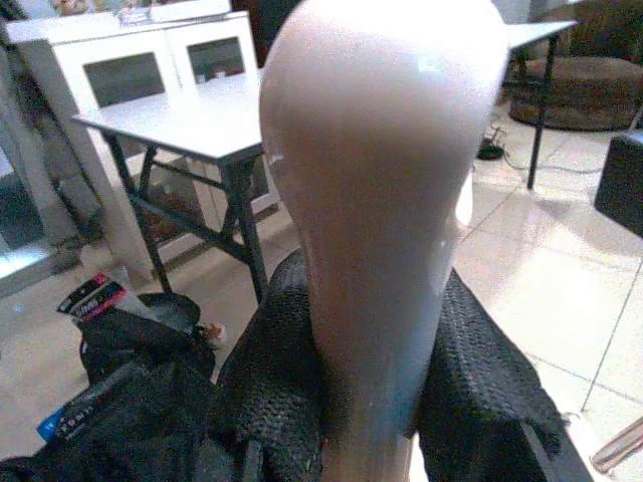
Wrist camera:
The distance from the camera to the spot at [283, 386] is 0.06 meters.
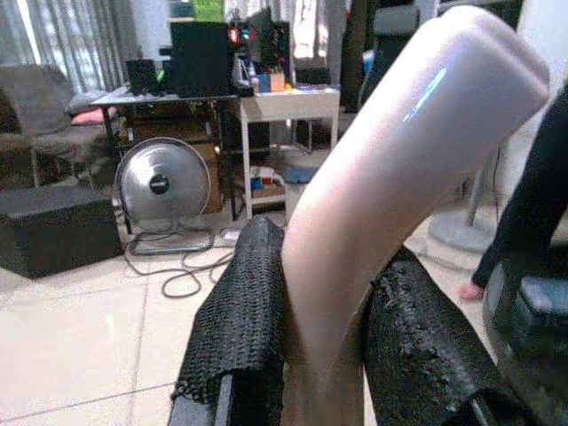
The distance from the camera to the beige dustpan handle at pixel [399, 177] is 0.06 meters.
